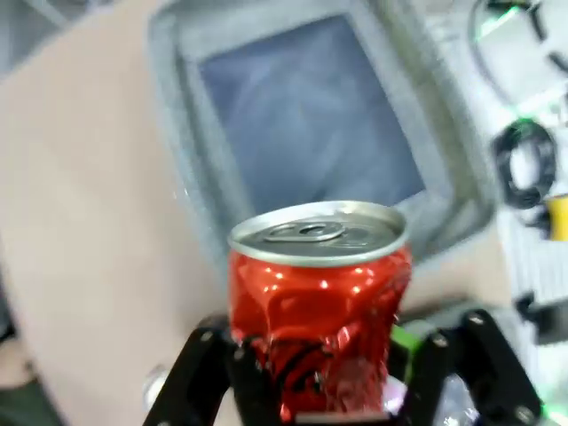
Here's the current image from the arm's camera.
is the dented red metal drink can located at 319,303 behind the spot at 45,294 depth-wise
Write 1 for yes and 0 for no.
0
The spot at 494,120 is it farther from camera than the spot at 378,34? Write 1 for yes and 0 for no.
1
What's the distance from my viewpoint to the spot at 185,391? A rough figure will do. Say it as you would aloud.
eight centimetres
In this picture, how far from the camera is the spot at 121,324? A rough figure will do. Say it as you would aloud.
twenty-nine centimetres
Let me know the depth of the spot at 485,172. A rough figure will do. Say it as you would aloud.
twenty-two centimetres
